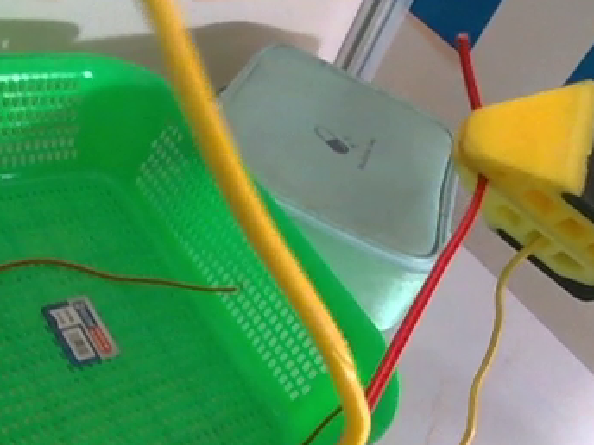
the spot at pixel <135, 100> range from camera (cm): 56
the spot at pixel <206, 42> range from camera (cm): 71
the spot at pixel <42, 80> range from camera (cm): 52
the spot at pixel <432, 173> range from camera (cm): 64
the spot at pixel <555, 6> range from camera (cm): 71
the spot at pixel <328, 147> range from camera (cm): 62
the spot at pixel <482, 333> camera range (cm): 64
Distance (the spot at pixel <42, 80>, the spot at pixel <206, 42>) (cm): 23
